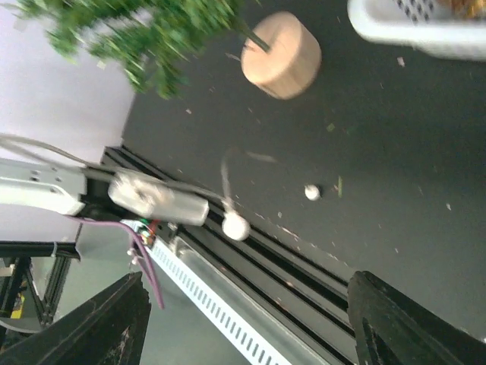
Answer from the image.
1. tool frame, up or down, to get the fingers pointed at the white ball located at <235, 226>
For pointing at the white ball located at <235, 226>, the required vertical shift in the tool frame is down.
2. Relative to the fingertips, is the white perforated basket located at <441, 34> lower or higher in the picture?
In the picture, the white perforated basket located at <441, 34> appears higher than the fingertips.
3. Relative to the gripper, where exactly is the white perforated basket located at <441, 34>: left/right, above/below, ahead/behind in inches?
Getting the fingertips onto the white perforated basket located at <441, 34> requires moving 5.2 inches to the right, 3.0 inches up and 6.1 inches forward.
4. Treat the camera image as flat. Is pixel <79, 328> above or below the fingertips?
In the camera image, pixel <79, 328> is below the fingertips.
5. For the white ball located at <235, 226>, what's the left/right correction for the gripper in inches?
The lateral offset of the white ball located at <235, 226> from the gripper fingertips is 0.5 inches to the left.
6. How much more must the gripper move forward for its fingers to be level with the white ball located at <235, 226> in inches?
The white ball located at <235, 226> lies ahead of the gripper tips, along the gripper axis, by 11.0 inches.
